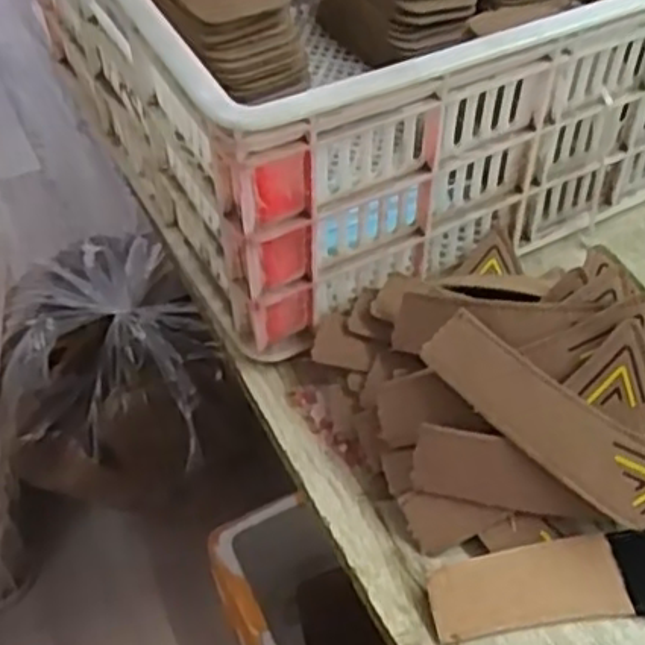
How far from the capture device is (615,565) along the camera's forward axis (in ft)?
1.432

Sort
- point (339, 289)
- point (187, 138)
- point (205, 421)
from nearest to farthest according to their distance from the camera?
1. point (187, 138)
2. point (339, 289)
3. point (205, 421)

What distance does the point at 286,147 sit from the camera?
427 millimetres

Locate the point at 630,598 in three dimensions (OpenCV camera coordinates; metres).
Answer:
(0.156, 0.140, 0.430)

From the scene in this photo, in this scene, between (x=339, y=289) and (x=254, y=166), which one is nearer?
(x=254, y=166)

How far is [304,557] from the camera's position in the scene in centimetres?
98.1

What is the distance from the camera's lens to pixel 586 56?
506 mm

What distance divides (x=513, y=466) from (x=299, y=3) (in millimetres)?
597

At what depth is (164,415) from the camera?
93.0cm

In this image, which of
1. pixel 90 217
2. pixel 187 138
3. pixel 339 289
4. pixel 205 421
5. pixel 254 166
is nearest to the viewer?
pixel 254 166

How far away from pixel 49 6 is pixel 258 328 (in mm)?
388

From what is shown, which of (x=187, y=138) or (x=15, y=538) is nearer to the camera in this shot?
(x=187, y=138)

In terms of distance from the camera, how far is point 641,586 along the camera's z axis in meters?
0.431

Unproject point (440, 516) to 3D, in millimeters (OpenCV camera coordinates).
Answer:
(63, 102, 456)

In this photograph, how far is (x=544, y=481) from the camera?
0.443 meters

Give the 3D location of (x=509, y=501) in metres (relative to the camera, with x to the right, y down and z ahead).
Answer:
(0.098, 0.093, 0.448)

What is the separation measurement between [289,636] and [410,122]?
70.3 cm

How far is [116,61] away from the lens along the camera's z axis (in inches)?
24.12

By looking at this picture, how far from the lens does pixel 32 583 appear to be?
106.6 cm

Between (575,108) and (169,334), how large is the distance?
0.583m

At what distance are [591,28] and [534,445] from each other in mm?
246

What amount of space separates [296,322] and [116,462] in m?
0.467

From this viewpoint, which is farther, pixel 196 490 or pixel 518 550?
pixel 196 490
